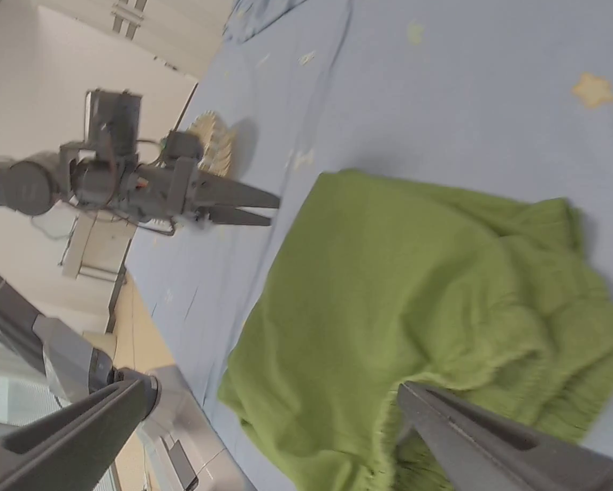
Input: Please determine whether pixel (286,133) is closer to the camera than pixel (108,138).
Output: no
Input: Tell me the distance from the camera to pixel (227,111). (Unit: mm) A rough figure will do. Don't use digits.
Output: six hundred eighty-two millimetres
Input: Determine whether pixel (383,69) or pixel (86,246) is closer to the camera.
Output: pixel (383,69)
Input: For the log: distance between pixel (227,111) and pixel (86,246)? (Unit: mm) A rough figure will do. Don't use digits.
Output: three thousand two hundred forty-two millimetres
Input: How distant is pixel (108,138) from pixel (171,480)? (Unit: mm) A rough figure will do. Don't use digits.
Output: four hundred seventy-six millimetres
Input: Camera distance of pixel (336,409)? (Unit: mm) A rough figure will do. Don't use digits.
Output: two hundred five millimetres
Input: Estimate the camera's range to pixel (171,480). (Unit: mm) A rough figure will do. Don't use digits.
Output: three hundred nine millimetres
Input: If I drew a straight line from pixel (286,133) to pixel (336,409), how long would it be? (Unit: mm) A rough figure will do. Don't use digits.
Output: three hundred ninety-three millimetres
